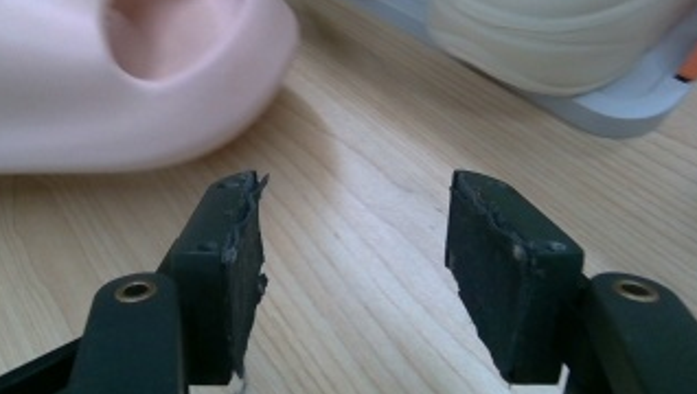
Q1. Depth estimate for pixel (279, 252), please.
Options: 1.6 in | 7.4 in | 3.5 in | 16.0 in
A1. 7.4 in

Q2. Of pixel (610, 233) and pixel (110, 237), which sits deeper in the scene?
Options: pixel (610, 233) | pixel (110, 237)
A2. pixel (110, 237)

Q3. What is the Euclidean distance between pixel (456, 265) and pixel (318, 79)?
Options: 12.9 in | 5.9 in
A3. 5.9 in

Q4. In three-dimensional space, how far apart are pixel (520, 335) and pixel (279, 252)?
Options: 7.0 in | 4.9 in
A4. 4.9 in

Q5. Estimate depth: pixel (318, 79).
Options: 2.8 in | 5.0 in | 1.6 in | 9.0 in
A5. 9.0 in

Q6. What's the z-distance of pixel (456, 265) from the camera?
Options: 4.0 in | 1.8 in
A6. 4.0 in

Q7. Pixel (23, 296) to pixel (110, 237), how far?
Options: 1.7 in | 1.1 in
A7. 1.7 in

Q8. Work out how far pixel (520, 335) is from the camera's viewpoint.
Options: 4.8 in | 7.6 in | 12.0 in | 3.0 in
A8. 3.0 in

